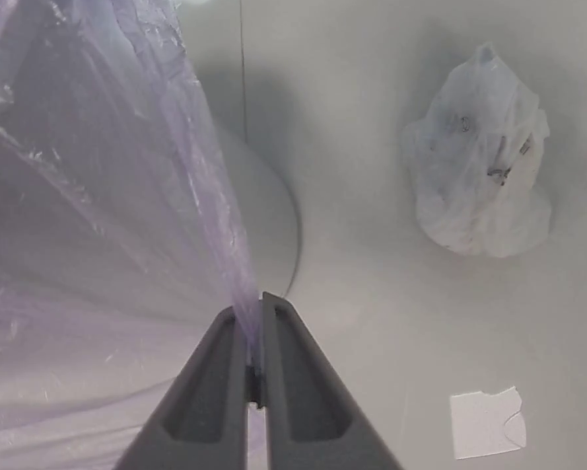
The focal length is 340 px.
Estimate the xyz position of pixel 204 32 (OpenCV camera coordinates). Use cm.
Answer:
(-11.8, -26.4, 38.8)

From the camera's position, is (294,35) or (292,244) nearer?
(292,244)

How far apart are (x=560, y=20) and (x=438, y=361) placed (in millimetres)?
271

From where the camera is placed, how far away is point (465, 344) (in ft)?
0.686

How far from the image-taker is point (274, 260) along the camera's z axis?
254mm

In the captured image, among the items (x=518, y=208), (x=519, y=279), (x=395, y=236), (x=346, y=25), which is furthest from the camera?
(x=346, y=25)

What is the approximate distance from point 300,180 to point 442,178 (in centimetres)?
12.6

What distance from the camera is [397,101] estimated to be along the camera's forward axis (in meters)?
0.256

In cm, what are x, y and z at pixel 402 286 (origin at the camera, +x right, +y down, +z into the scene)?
(7.3, 3.6, 23.4)

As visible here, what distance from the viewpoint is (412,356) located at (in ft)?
0.731

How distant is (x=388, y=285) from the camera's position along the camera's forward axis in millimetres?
239

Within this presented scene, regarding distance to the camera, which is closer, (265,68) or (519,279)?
(519,279)

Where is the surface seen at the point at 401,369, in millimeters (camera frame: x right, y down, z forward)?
(70, 90, 224)

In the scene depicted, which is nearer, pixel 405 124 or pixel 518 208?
pixel 518 208

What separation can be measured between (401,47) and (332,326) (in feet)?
0.766

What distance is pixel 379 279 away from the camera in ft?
0.794

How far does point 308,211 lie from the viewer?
0.278 m

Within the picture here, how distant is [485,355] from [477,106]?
0.148 meters

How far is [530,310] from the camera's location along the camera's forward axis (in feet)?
0.640

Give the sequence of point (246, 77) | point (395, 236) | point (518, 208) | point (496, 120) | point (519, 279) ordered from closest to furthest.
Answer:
1. point (496, 120)
2. point (518, 208)
3. point (519, 279)
4. point (395, 236)
5. point (246, 77)

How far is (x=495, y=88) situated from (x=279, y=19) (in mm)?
282

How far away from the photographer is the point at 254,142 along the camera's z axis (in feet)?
1.035

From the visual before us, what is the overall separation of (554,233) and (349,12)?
0.267 metres
